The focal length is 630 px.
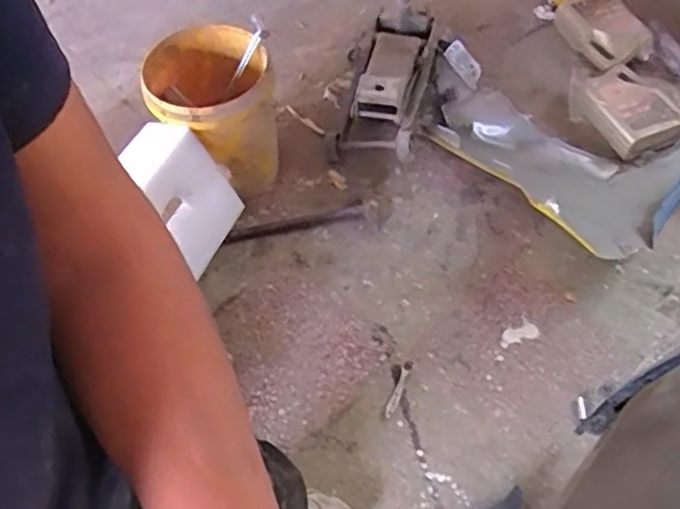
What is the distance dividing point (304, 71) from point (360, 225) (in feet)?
2.15

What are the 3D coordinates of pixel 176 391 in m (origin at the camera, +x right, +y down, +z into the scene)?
(-0.090, 0.076, 0.352)

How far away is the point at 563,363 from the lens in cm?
147.3

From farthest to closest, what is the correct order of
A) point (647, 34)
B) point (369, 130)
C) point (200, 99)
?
1. point (647, 34)
2. point (369, 130)
3. point (200, 99)

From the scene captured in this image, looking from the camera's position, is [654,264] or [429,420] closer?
[429,420]

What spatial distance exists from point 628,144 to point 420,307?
0.83 meters

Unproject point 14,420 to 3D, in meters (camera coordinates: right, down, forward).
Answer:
(-0.147, 0.075, 0.288)

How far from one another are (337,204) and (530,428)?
760 millimetres

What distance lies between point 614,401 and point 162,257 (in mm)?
672

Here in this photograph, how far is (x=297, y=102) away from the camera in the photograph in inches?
79.79

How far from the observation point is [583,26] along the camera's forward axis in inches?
82.68

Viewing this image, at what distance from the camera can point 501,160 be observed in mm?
1752

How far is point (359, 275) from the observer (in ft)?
5.34

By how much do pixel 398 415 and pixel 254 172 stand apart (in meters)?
0.76

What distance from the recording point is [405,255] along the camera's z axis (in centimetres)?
165.1

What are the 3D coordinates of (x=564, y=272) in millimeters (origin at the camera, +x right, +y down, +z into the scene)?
(584, 46, 1636)

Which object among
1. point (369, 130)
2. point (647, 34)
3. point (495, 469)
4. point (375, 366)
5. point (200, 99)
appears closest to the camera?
point (495, 469)

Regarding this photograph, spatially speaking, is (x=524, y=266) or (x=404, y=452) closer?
(x=404, y=452)

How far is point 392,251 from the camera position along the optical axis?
165.9 centimetres

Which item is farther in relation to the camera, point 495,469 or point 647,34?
point 647,34

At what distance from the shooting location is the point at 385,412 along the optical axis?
1418mm

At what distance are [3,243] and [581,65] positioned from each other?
2158 mm

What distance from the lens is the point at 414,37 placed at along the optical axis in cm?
196.1
